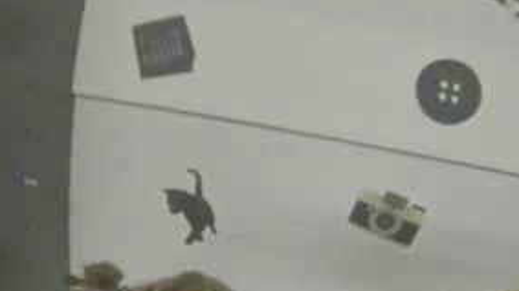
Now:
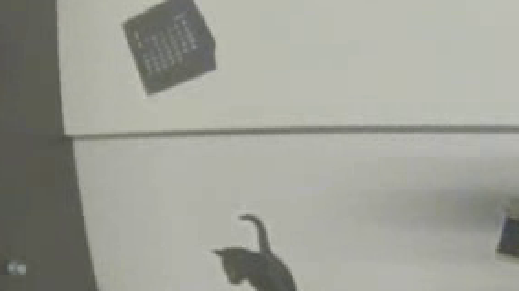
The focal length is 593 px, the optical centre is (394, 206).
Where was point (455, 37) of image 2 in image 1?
[345, 82]
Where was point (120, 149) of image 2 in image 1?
[109, 109]
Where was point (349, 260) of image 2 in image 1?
[252, 211]
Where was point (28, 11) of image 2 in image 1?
[69, 6]
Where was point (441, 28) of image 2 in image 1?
[337, 75]
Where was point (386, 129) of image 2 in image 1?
[288, 131]
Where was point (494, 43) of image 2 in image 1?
[368, 90]
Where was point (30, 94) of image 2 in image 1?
[58, 64]
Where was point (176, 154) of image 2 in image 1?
[149, 122]
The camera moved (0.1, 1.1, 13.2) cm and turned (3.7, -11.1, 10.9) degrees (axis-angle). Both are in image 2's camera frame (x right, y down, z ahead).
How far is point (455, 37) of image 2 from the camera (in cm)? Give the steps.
Match in image 1: (345, 82)
Lens distortion: too large to triangulate
Estimated depth: about 20.9 cm
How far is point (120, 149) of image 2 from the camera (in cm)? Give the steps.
Match in image 1: (109, 109)
Lens distortion: too large to triangulate
Estimated depth: about 23.9 cm
